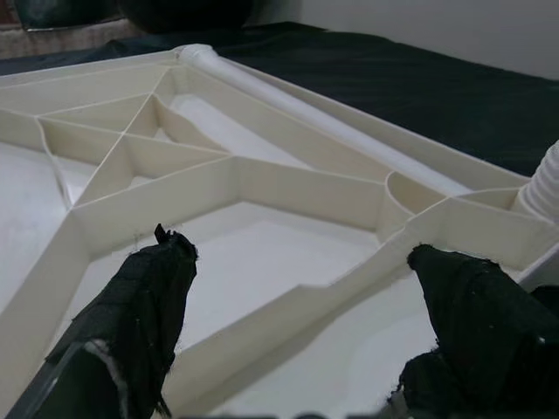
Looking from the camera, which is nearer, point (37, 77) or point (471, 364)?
point (471, 364)

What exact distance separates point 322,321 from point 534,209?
128mm

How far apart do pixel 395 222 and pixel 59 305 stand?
0.18 meters

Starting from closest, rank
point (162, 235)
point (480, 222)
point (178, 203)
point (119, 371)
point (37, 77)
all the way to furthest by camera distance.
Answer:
point (119, 371)
point (162, 235)
point (480, 222)
point (178, 203)
point (37, 77)

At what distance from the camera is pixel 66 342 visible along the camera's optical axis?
0.06 meters

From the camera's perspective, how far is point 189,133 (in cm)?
31.7

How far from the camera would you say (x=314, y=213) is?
239 mm

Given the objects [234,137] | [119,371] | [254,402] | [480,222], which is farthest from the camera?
[234,137]

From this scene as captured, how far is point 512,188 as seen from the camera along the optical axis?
19.8 cm

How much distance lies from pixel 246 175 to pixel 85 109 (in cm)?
19.4

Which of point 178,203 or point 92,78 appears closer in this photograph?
point 178,203

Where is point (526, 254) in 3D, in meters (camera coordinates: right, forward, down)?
(0.130, 0.189, 0.023)

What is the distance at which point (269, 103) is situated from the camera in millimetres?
336

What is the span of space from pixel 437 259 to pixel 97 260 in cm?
19.0

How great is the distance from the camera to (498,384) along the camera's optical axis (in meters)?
0.07

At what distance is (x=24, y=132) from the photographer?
322 mm

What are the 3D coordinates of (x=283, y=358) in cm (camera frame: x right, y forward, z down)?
(0.0, 15.4, 6.4)

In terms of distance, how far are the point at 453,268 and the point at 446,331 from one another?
0.01 metres

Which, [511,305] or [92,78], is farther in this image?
[92,78]

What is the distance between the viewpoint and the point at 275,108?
1.075ft

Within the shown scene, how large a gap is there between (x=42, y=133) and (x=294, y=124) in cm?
22.0

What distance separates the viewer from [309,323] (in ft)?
0.55

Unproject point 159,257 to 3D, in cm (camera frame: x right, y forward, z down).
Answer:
(-3.0, 8.4, 1.1)
